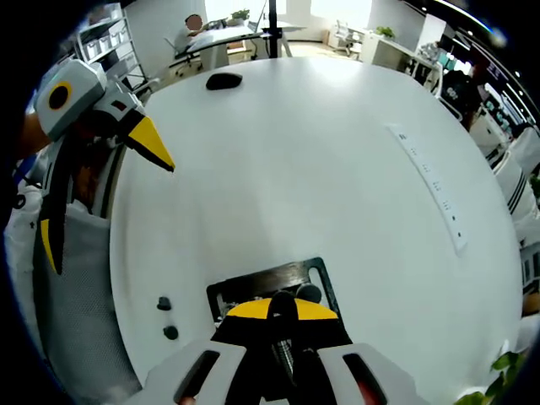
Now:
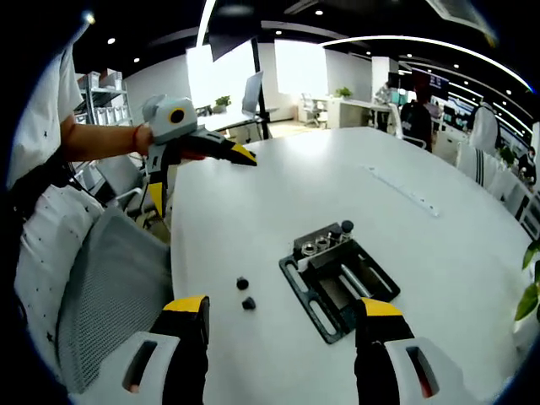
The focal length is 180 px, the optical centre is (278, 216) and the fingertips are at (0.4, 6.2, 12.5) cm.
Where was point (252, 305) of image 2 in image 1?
[175, 335]
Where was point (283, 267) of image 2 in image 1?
[210, 295]
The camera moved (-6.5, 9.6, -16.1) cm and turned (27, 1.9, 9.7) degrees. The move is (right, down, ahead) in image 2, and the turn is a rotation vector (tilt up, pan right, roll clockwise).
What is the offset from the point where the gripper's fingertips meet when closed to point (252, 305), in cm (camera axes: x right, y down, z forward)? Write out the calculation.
In image 1: (175, 335)
Lens distortion: too large to triangulate
Depth by eye: about 22.1 cm
Right of the camera: about -3.5 cm
Down from the camera: about 12.0 cm
Offset = (right, down, depth) - fingertips = (-3.5, 12.0, 22.1) - (0.4, 6.2, 12.5) = (-3.9, 5.8, 9.6) cm
Would closing now pinch that exact spot? no
